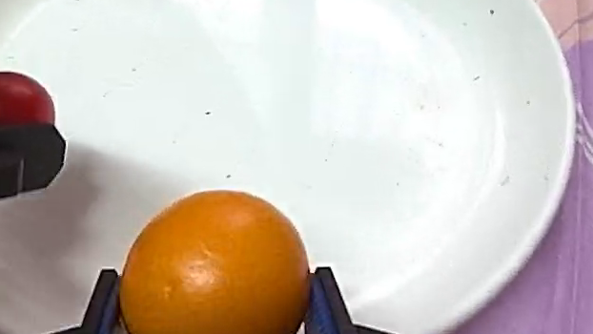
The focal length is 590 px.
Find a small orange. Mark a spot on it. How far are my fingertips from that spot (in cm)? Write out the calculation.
Where the fingertips would meet: at (225, 299), depth ≈ 12.9 cm
Small orange: at (214, 274), depth ≈ 9.9 cm
Ahead = object depth − fingertip depth = 9.9 − 12.9 = -3.0 cm
Right of the fingertips ≈ -0.2 cm
Down from the fingertips ≈ -1.3 cm
Total distance = √(ahead² + right² + down²) = √((-3.0)² + (-0.2)² + (-1.3)²) = 3.3 cm
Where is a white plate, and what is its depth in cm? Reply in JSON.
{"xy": [320, 50], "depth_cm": 23.9}
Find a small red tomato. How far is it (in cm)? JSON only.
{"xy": [2, 97], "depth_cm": 16.0}
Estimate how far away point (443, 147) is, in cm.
19.9
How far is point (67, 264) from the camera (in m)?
0.18
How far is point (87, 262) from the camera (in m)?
0.18
